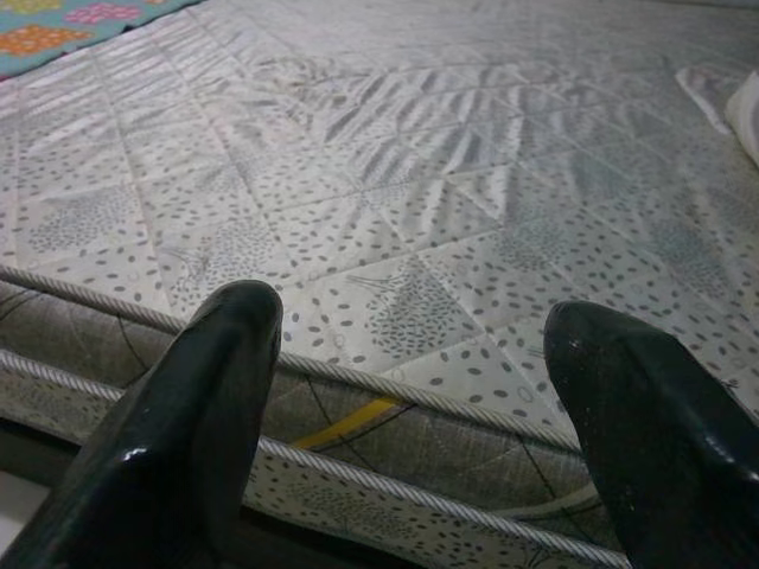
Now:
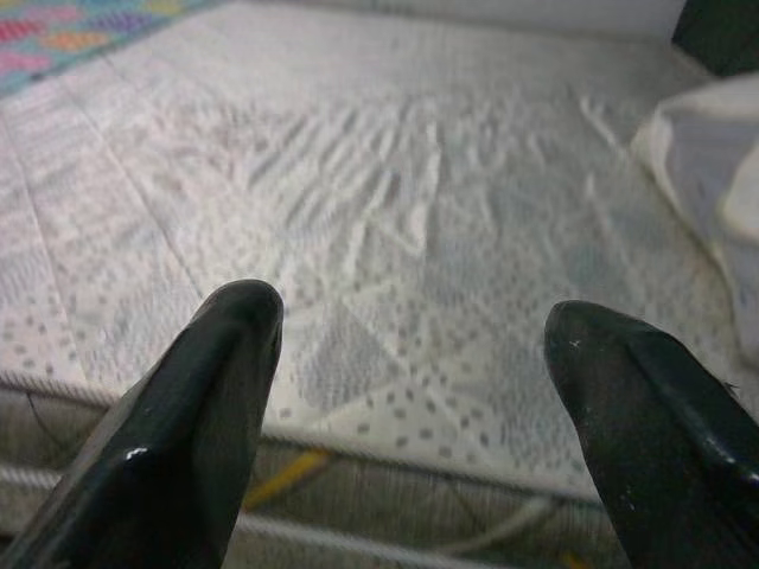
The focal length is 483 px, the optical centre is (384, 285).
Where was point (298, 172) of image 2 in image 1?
[375, 129]
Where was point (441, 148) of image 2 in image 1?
[524, 114]
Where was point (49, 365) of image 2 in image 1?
[137, 292]
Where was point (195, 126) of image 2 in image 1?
[274, 79]
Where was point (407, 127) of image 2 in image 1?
[488, 91]
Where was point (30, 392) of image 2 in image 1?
[120, 316]
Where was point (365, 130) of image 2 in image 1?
[445, 92]
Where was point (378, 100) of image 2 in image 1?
[459, 62]
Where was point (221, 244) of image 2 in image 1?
[298, 193]
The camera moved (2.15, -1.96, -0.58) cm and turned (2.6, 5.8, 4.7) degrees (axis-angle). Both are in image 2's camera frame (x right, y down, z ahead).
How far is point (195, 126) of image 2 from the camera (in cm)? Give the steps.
Same point in image 1: (274, 79)
Lens distortion: small
Without the rotation = (274, 79) rotated by (-2.6, -5.8, -4.7) degrees = (208, 110)
Shift in y = 110 - 126 = -16 px
Pixels from centre = 110 - 285 = -175 px
Depth = (focal length * move down - pixels from centre * move ahead) / shift = (483 * (-1.96) - (-175) * (-0.58)) / (-16) = (-946.68 - 101.5) / (-16) = -1048.18 / (-16) = 65.5 cm
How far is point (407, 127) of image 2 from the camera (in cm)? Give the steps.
Same point in image 1: (488, 91)
Lens distortion: small
Without the rotation = (488, 91) rotated by (-2.6, -5.8, -4.7) degrees = (422, 113)
Shift in x = 422 - 407 = 15 px
Pixels from centre = 422 - 384 = 38 px
Depth = (focal length * move right - pixels from centre * move ahead) / shift = (483 * 2.15 - 38 * (-0.58)) / 15 = (1038.45 - (-22.04)) / 15 = 1060.49 / 15 = 70.7 cm
